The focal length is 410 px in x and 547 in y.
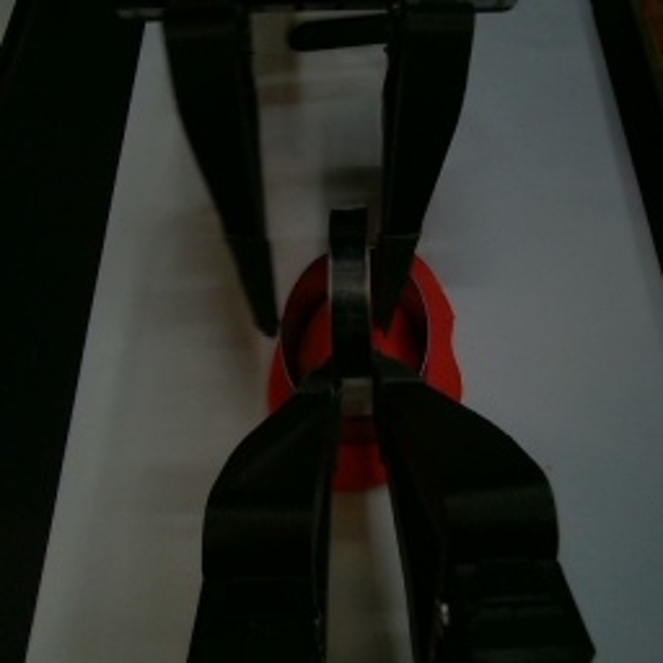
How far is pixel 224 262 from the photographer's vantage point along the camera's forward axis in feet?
0.70

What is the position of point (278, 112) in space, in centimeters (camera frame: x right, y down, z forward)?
(-3.1, -9.8, 24.1)

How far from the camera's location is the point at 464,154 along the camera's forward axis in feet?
0.73

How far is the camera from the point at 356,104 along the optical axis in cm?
23.7

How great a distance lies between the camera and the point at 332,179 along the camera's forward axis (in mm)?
223

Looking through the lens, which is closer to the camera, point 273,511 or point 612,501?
point 273,511

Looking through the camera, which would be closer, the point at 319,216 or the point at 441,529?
the point at 441,529

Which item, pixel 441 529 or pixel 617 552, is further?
pixel 617 552

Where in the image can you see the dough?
(389, 325)

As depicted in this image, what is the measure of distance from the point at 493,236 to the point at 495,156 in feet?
0.13

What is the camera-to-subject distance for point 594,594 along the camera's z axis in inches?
6.09

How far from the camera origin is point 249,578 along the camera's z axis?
0.231 ft

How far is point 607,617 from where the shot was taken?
0.15 m

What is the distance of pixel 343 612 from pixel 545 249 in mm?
158

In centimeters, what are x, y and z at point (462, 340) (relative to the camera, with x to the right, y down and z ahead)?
(6.1, 0.3, 18.9)

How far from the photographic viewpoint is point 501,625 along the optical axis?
6.5 cm

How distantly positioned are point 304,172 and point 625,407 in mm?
177

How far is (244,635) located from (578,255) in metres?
0.20
